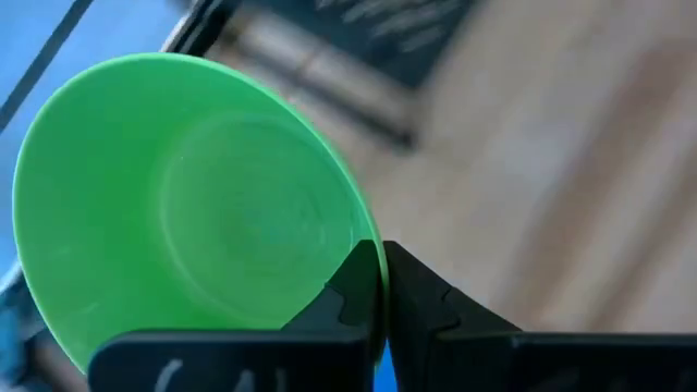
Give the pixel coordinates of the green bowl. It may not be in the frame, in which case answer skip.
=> 186,207
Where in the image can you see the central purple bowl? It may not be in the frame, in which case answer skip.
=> skip
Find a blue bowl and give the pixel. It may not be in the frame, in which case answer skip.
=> skip
